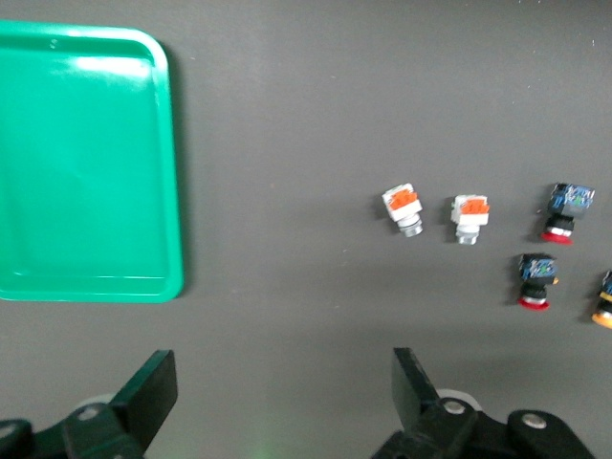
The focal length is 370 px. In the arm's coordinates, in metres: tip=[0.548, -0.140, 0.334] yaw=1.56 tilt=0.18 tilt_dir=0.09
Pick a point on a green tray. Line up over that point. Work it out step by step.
Green tray: at (90, 231)
Where the gripper would land: (296, 212)
Offset right in the image ≈ -0.276 m
Offset up in the image ≈ -0.020 m
Image right, in the arm's axes = (cos(yaw), sin(yaw)) = (cos(1.56), sin(1.56)) = (0.011, 1.000)
Image up, in the arm's axes = (-sin(yaw), cos(yaw)) = (-1.000, 0.011)
Move = offset right × image right + offset up × image up = -0.276 × (0.011, 1.000) + (-0.020) × (-1.000, 0.011) = (0.017, -0.276) m
New position = tip + move = (0.548, -0.140) + (0.017, -0.276) = (0.565, -0.416) m
Length of the move = √(0.017² + (-0.276)²) = 0.277 m
Lined up already (within 0.02 m)? 0.277 ≥ 0.02, so no
